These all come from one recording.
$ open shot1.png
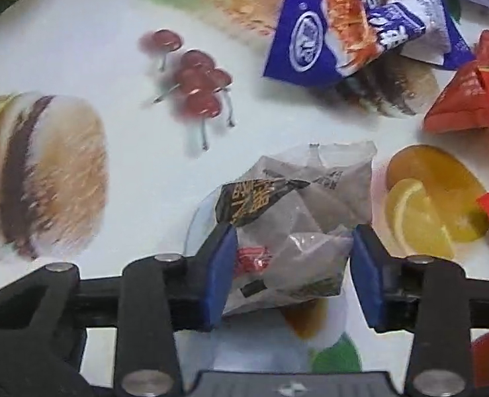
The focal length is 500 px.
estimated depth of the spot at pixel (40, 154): 9 inches.
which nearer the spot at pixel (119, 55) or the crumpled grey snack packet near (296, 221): The crumpled grey snack packet near (296, 221).
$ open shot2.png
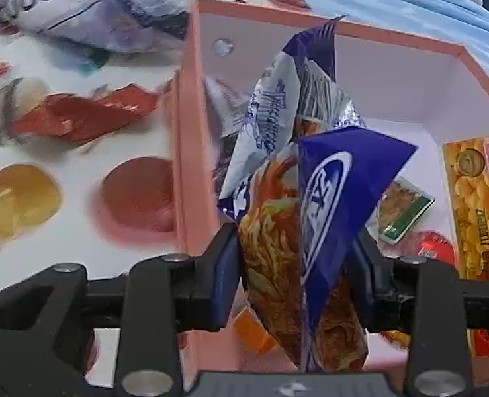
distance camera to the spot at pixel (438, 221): 18 inches.
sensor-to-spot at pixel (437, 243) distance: 16 inches.
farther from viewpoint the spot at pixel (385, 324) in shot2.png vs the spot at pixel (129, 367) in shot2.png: The spot at pixel (385, 324) in shot2.png.
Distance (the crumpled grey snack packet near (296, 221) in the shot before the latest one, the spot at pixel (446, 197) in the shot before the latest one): 6 inches.
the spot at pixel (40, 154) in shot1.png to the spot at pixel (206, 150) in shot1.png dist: 3 inches.
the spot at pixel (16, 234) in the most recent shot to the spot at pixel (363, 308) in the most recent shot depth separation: 10 inches.
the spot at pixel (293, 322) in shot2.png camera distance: 5 inches.
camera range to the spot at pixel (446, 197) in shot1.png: 10 inches.
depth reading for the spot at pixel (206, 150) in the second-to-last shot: 10 inches.
